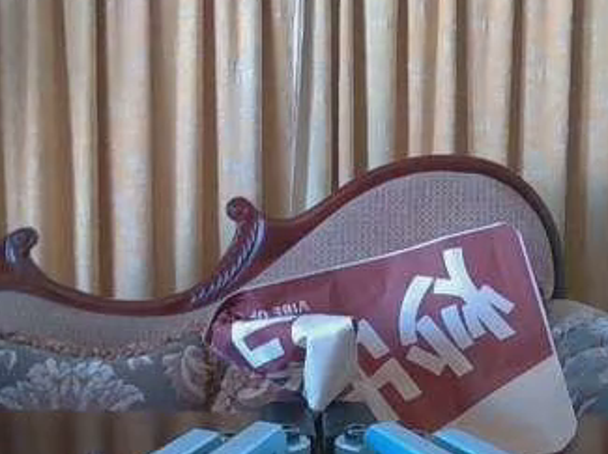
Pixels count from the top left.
depth of the spot at pixel column 502, row 25
[1] 2.36m
[2] 4.76m
Answer:
1
depth of the spot at pixel column 199, row 241
[1] 2.37m
[2] 4.69m
Answer:
1
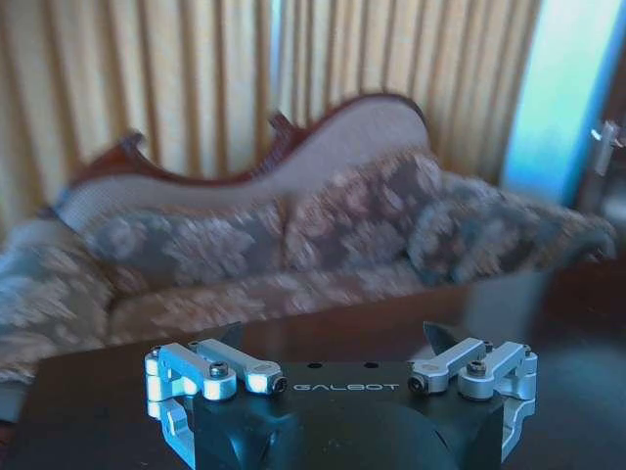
depth of the tabletop @ column 99, row 393
[1] 0.38m
[2] 0.74m
[3] 1.44m
Answer:
1
depth of the spot at pixel column 387, row 279
[1] 3.12m
[2] 1.49m
Answer:
2
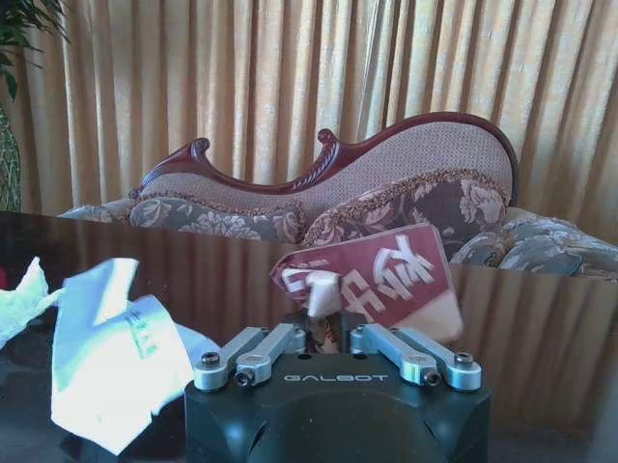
depth of the spot at pixel column 133, row 195
[1] 1.74m
[2] 3.60m
[3] 0.84m
Answer:
1
depth of the spot at pixel column 402, row 124
[1] 1.57m
[2] 3.19m
[3] 0.77m
[4] 6.50m
Answer:
1
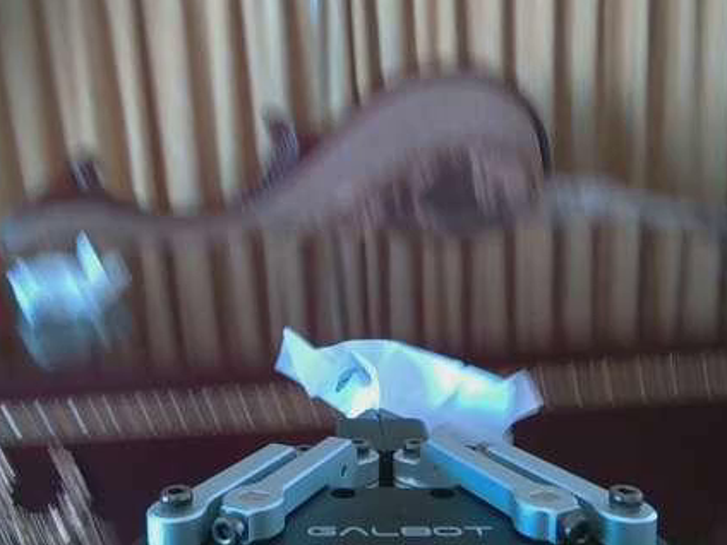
depth of the spot at pixel column 165, row 67
[1] 2.38m
[2] 1.68m
[3] 1.19m
Answer:
1
depth of the spot at pixel column 146, row 47
[1] 3.91m
[2] 2.37m
Answer:
2
